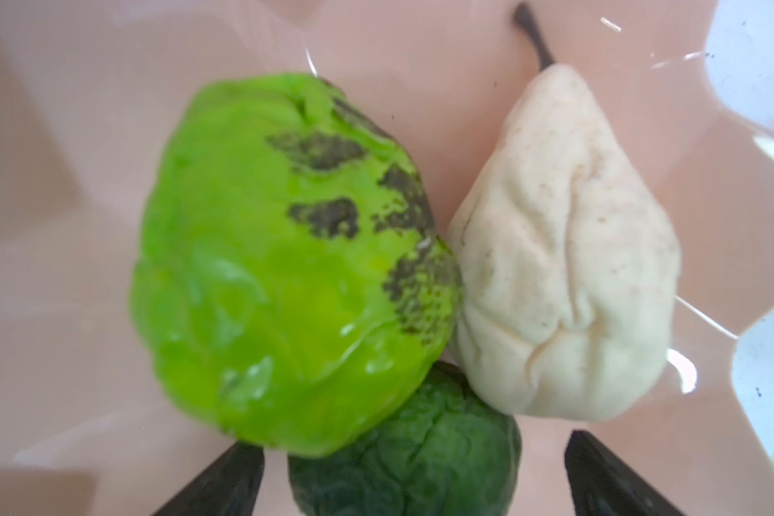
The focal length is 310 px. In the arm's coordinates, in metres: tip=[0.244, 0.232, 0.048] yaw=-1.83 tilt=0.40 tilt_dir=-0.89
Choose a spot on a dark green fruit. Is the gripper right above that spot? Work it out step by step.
Dark green fruit: pixel (409, 478)
Going straight down, the gripper lands at: (412, 450)
Error right in the image: about -0.006 m
Error up in the image: about 0.010 m (measured parallel to the ground, though from here the point appears below the landing spot)
Image right, in the arm's axes = (cos(yaw), sin(yaw)) = (cos(-1.83), sin(-1.83)) = (-0.256, -0.967)
Image up, in the arm's axes = (-sin(yaw), cos(yaw)) = (0.967, -0.256)
Move = error right * image right + error up * image up = -0.006 * (-0.256, -0.967) + 0.010 * (0.967, -0.256) = (0.011, 0.003) m
Target = tip + move = (0.244, 0.232) + (0.011, 0.003) = (0.255, 0.235) m
Distance to move = sqrt(0.011^2 + 0.003^2) = 0.011 m
Lined up (within 0.02 m)? 0.011 < 0.02, so yes
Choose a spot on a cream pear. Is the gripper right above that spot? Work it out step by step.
Cream pear: pixel (569, 264)
Going straight down, the gripper lands at: (412, 450)
Error right in the image: about 0.027 m
Error up in the image: about 0.056 m
Image right, in the arm's axes = (cos(yaw), sin(yaw)) = (cos(-1.83), sin(-1.83)) = (-0.256, -0.967)
Image up, in the arm's axes = (-sin(yaw), cos(yaw)) = (0.967, -0.256)
Move = error right * image right + error up * image up = 0.027 * (-0.256, -0.967) + 0.056 * (0.967, -0.256) = (0.047, -0.040) m
Target = tip + move = (0.244, 0.232) + (0.047, -0.040) = (0.291, 0.192) m
Distance to move = sqrt(0.047^2 + (-0.040)^2) = 0.062 m
Lined up (within 0.02 m)? 0.062 >= 0.02, so no
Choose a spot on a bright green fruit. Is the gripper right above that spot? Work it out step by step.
Bright green fruit: pixel (287, 264)
Going straight down, the gripper lands at: (412, 450)
Error right in the image: about -0.028 m
Error up in the image: about 0.058 m
Image right, in the arm's axes = (cos(yaw), sin(yaw)) = (cos(-1.83), sin(-1.83)) = (-0.256, -0.967)
Image up, in the arm's axes = (-sin(yaw), cos(yaw)) = (0.967, -0.256)
Move = error right * image right + error up * image up = -0.028 * (-0.256, -0.967) + 0.058 * (0.967, -0.256) = (0.063, 0.012) m
Target = tip + move = (0.244, 0.232) + (0.063, 0.012) = (0.307, 0.244) m
Distance to move = sqrt(0.063^2 + 0.012^2) = 0.064 m
Lined up (within 0.02 m)? 0.064 >= 0.02, so no
